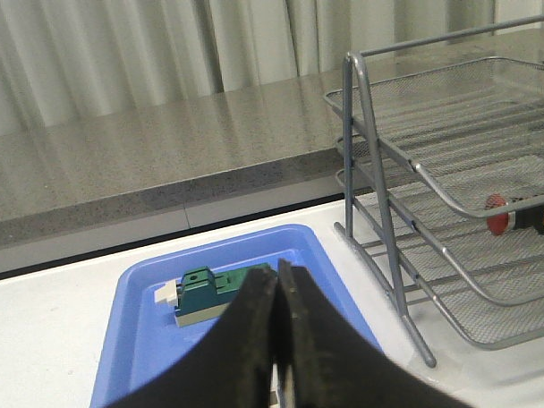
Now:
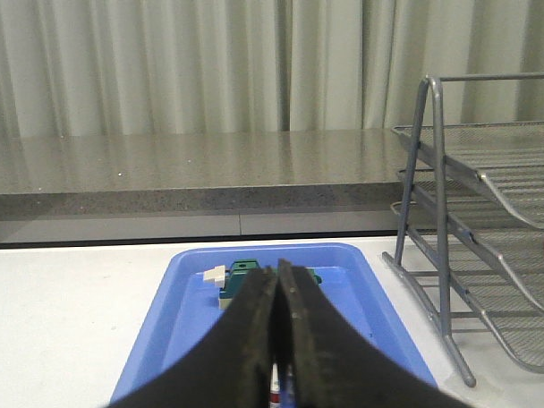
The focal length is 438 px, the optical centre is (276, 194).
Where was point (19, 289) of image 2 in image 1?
out of view
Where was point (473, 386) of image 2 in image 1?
[434, 366]
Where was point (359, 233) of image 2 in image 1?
[308, 204]
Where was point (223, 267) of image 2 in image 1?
[173, 281]
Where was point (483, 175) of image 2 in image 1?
[417, 166]
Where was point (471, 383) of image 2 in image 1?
[432, 363]
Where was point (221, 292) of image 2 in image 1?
[176, 310]
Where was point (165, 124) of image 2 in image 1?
[90, 107]
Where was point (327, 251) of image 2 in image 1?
[279, 236]
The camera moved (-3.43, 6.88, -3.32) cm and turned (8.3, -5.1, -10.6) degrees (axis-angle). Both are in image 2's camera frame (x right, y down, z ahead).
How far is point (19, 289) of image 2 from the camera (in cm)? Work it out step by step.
Match in image 1: out of view, so can't triangulate
Depth ≈ 59.7 cm
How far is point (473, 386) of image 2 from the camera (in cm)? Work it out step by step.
Match in image 1: (434, 366)
Lens distortion: small
Without the rotation = (434, 366) rotated by (-8.3, 5.1, 10.6) degrees = (449, 486)
Shift in y = 486 - 386 = 100 px
Pixels from centre = 486 - 194 = 292 px
Depth = (focal length * move down - pixels from centre * move ahead) / shift = (438 * 6.88 - 292 * (-3.32)) / 100 = (3013.44 - (-969.44)) / 100 = 3982.88 / 100 = 39.8 cm
